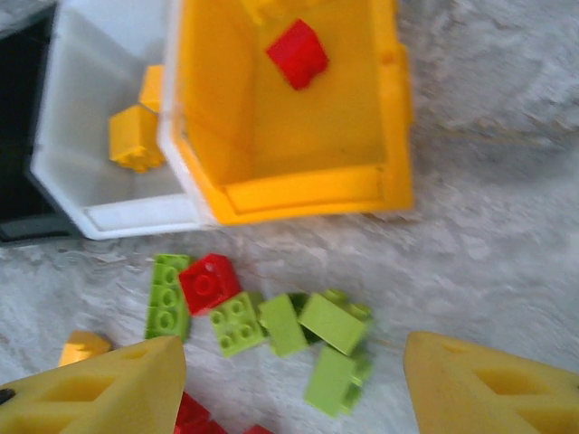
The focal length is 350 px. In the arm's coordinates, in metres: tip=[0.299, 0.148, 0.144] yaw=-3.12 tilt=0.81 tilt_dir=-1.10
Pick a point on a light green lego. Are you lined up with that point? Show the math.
Light green lego: pixel (342, 323)
Going straight down, the gripper lands at: (384, 329)
Offset right in the image ≈ -0.016 m
Offset up in the image ≈ 0.004 m
Image right, in the arm's axes = (cos(yaw), sin(yaw)) = (cos(-3.12), sin(-3.12)) = (-1.000, -0.022)
Image up, in the arm's axes = (-sin(yaw), cos(yaw)) = (0.022, -1.000)
Move = offset right × image right + offset up × image up = -0.016 × (-1.000, -0.022) + 0.004 × (0.022, -1.000) = (0.016, -0.004) m
Goal = tip + move = (0.299, 0.148) + (0.016, -0.004) = (0.315, 0.144) m
Length of the move = √(0.016² + (-0.004)²) = 0.016 m
Lined up (within 0.02 m)? 0.016 < 0.02, so yes
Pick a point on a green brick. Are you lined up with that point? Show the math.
Green brick: pixel (238, 329)
Going straight down, the gripper lands at: (384, 329)
Offset right in the image ≈ -0.086 m
Offset up in the image ≈ 0.001 m
Image right, in the arm's axes = (cos(yaw), sin(yaw)) = (cos(-3.12), sin(-3.12)) = (-1.000, -0.022)
Image up, in the arm's axes = (-sin(yaw), cos(yaw)) = (0.022, -1.000)
Move = offset right × image right + offset up × image up = -0.086 × (-1.000, -0.022) + 0.001 × (0.022, -1.000) = (0.086, 0.001) m
Goal = tip + move = (0.299, 0.148) + (0.086, 0.001) = (0.385, 0.149) m
Length of the move = √(0.086² + 0.001²) = 0.086 m
Lined up (within 0.02 m)? 0.086 ≥ 0.02, so no
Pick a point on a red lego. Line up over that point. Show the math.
Red lego: pixel (298, 54)
Going straight down, the gripper lands at: (384, 329)
Offset right in the image ≈ -0.034 m
Offset up in the image ≈ 0.175 m
Image right, in the arm's axes = (cos(yaw), sin(yaw)) = (cos(-3.12), sin(-3.12)) = (-1.000, -0.022)
Image up, in the arm's axes = (-sin(yaw), cos(yaw)) = (0.022, -1.000)
Move = offset right × image right + offset up × image up = -0.034 × (-1.000, -0.022) + 0.175 × (0.022, -1.000) = (0.038, -0.174) m
Goal = tip + move = (0.299, 0.148) + (0.038, -0.174) = (0.337, -0.026) m
Length of the move = √(0.038² + (-0.174)²) = 0.178 m
Lined up to begin with (within 0.02 m)? 0.178 ≥ 0.02, so no
